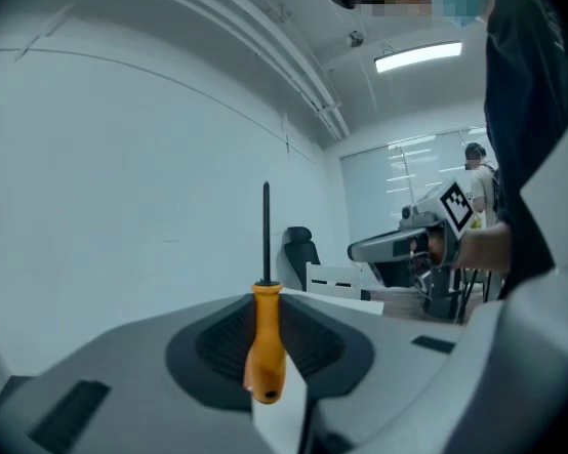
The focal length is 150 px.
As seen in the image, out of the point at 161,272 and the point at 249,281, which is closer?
the point at 161,272

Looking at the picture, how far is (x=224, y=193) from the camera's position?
3.145 feet

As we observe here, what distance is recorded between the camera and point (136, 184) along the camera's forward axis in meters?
0.528

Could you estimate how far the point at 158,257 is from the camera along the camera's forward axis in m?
0.604

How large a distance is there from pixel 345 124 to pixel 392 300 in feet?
9.219

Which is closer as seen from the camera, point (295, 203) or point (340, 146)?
point (295, 203)

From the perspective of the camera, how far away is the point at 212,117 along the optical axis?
890 millimetres

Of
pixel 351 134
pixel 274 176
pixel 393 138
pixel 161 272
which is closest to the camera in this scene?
pixel 161 272

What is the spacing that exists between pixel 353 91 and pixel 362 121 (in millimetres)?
671

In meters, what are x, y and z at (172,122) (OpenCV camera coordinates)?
(-0.644, -0.619, 0.659)

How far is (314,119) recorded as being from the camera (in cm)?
270.1

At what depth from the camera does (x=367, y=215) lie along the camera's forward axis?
245.9 centimetres

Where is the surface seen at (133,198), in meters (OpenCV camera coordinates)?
(-0.694, -0.128, 0.519)

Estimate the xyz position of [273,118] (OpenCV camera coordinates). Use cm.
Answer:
(-10.1, -124.0, 152.8)

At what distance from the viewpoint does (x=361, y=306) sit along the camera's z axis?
55.9 centimetres

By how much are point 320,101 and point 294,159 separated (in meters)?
0.910

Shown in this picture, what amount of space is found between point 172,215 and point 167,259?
0.230 meters

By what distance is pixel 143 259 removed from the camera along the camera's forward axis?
543mm

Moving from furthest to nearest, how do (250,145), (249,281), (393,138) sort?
(393,138) > (250,145) > (249,281)

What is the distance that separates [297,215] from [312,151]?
129.0 centimetres

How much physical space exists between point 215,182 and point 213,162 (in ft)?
0.473

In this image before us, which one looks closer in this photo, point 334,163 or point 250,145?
point 250,145

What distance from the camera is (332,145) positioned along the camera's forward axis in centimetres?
270.7
